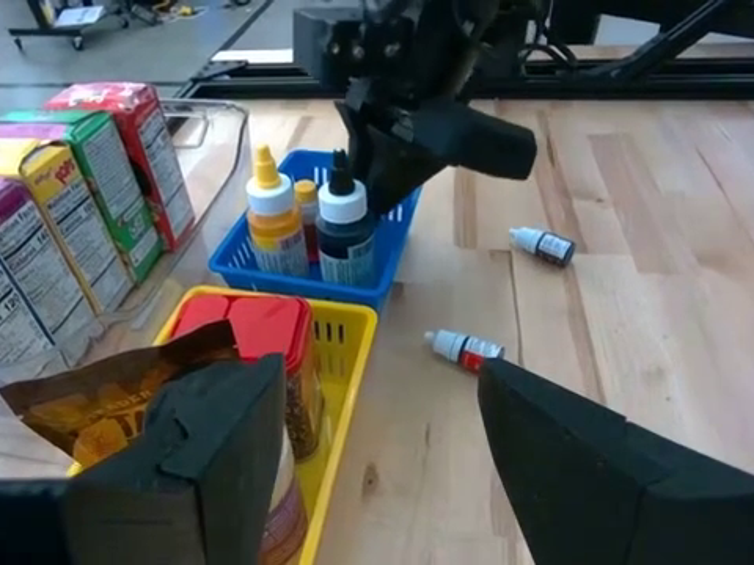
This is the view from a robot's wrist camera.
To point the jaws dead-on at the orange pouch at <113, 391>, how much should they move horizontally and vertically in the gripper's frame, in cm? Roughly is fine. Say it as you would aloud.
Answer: nine centimetres to the left and four centimetres down
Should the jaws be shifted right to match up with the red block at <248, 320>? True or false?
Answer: false
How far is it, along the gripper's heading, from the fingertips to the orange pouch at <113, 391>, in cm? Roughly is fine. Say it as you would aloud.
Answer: six centimetres
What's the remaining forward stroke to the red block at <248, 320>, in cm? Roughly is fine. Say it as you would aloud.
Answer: twelve centimetres
